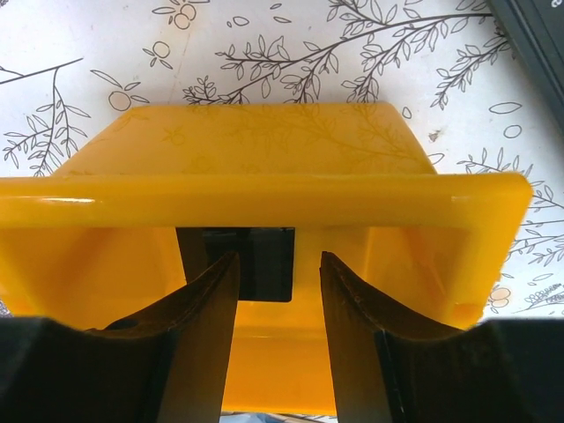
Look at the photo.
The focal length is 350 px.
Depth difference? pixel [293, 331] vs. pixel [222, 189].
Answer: Pixel [293, 331] is more remote from the camera than pixel [222, 189] by 5.6 inches.
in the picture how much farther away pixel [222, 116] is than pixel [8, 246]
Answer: Compared with pixel [8, 246], pixel [222, 116] is farther from the lens by 1.8 inches.
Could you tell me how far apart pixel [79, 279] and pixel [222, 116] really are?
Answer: A straight line from pixel [79, 279] to pixel [222, 116] would be 2.8 inches long.
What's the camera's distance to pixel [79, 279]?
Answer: The camera's distance to pixel [79, 279] comes out to 4.1 inches.
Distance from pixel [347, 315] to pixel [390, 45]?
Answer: Pixel [390, 45] and pixel [347, 315] are 3.6 inches apart.
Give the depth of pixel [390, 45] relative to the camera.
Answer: From where the picture was taken, pixel [390, 45] is about 4.7 inches away.
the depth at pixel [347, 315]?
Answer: In this image, the depth of pixel [347, 315] is roughly 3.7 inches.
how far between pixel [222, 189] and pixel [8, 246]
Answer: The segment joining pixel [222, 189] and pixel [8, 246] has a length of 2.1 inches.
